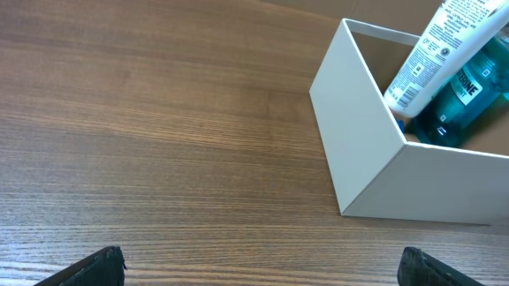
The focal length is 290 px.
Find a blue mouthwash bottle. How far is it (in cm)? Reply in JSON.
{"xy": [498, 67], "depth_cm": 27.9}
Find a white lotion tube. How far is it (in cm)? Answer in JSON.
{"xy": [467, 20], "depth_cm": 27.2}
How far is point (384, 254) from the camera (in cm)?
25.5
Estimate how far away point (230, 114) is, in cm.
32.2
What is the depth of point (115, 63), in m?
0.331
